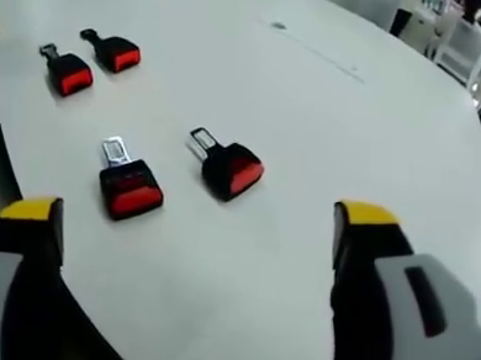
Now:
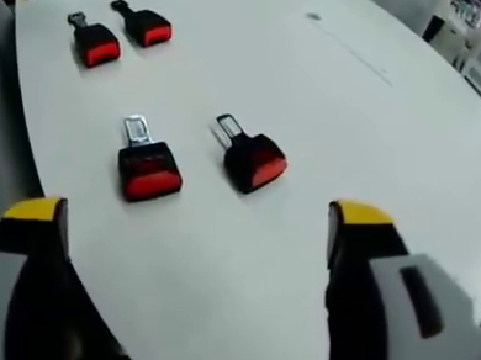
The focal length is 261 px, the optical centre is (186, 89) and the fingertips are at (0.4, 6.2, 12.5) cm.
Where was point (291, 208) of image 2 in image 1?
[274, 211]
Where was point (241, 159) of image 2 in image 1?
[218, 169]
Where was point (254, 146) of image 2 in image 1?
[229, 154]
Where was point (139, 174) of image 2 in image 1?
[121, 192]
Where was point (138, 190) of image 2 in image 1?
[122, 207]
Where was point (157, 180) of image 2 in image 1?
[139, 196]
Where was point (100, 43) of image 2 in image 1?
[73, 72]
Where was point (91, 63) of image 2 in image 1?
[66, 92]
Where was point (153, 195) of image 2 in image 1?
[137, 211]
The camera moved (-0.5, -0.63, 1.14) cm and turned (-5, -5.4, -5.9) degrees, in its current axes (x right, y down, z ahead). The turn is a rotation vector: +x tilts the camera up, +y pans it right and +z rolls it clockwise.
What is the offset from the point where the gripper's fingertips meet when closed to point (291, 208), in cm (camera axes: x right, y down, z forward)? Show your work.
In image 1: (274, 211)
Lens distortion: too large to triangulate
Depth ≈ 21.9 cm
Right of the camera ≈ 10.2 cm
Down from the camera ≈ 11.5 cm
Offset = (right, down, depth) − fingertips = (10.2, 11.5, 21.9) − (0.4, 6.2, 12.5) = (9.8, 5.3, 9.4) cm
Between the fingers? no
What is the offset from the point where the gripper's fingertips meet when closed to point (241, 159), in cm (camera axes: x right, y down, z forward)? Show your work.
In image 1: (218, 169)
Lens distortion: small
With the camera's turn undone = (218, 169) rotated by (5, 5.4, 5.9) degrees = (235, 150)
Parallax in y = 150 − 159 = -9 px, too small to triangulate
Depth ≈ 22.7 cm
Right of the camera ≈ 4.9 cm
Down from the camera ≈ 6.3 cm
Offset = (right, down, depth) − fingertips = (4.9, 6.3, 22.7) − (0.4, 6.2, 12.5) = (4.5, 0.1, 10.2) cm
Between the fingers? no
